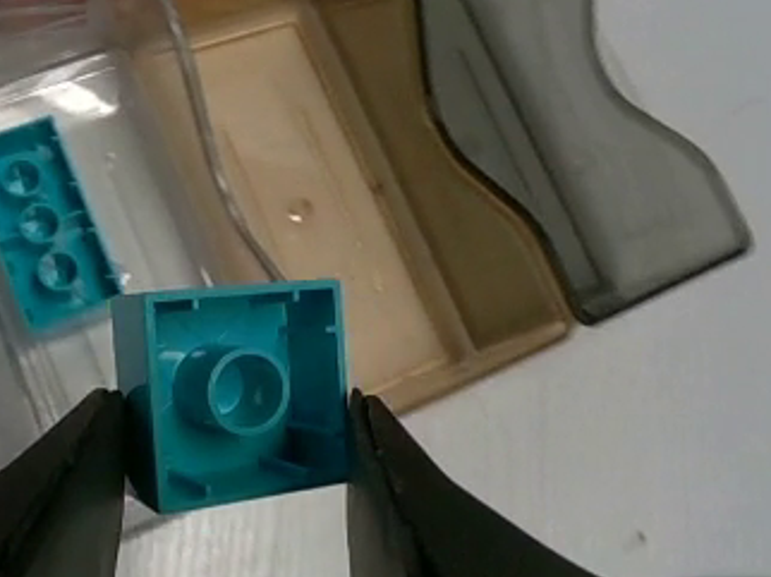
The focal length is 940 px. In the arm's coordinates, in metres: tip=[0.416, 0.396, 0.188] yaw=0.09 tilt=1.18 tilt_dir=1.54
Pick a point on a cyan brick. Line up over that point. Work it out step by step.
Cyan brick: pixel (231, 391)
Where the gripper would land: (238, 417)
Offset right in the image ≈ -0.004 m
Offset up in the image ≈ 0.002 m
Image right, in the arm's axes = (cos(yaw), sin(yaw)) = (cos(0.09), sin(0.09)) = (0.996, 0.090)
Image up, in the arm's axes = (-sin(yaw), cos(yaw)) = (-0.090, 0.996)
Move = offset right × image right + offset up × image up = -0.004 × (0.996, 0.090) + 0.002 × (-0.090, 0.996) = (-0.004, 0.002) m
Target = tip + move = (0.416, 0.396) + (-0.004, 0.002) = (0.412, 0.398) m
Distance to move = √((-0.004)² + 0.002²) = 0.004 m
Lined up already (within 0.02 m)? 0.004 < 0.02, so yes
